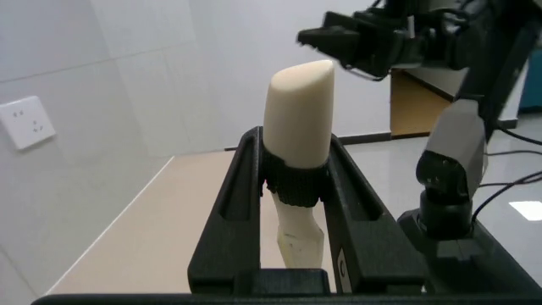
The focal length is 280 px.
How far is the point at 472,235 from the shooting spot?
1.623ft

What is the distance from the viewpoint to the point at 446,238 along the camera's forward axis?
1.629ft

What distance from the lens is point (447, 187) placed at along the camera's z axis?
1.461ft
